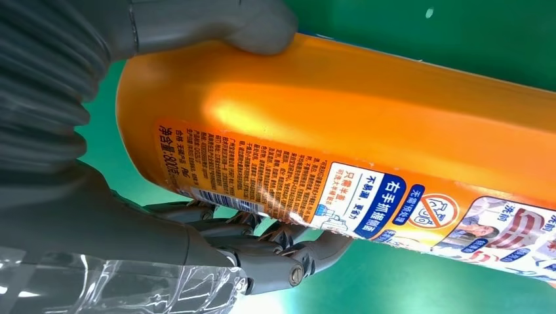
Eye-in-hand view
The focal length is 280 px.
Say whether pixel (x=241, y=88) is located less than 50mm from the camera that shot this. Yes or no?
no
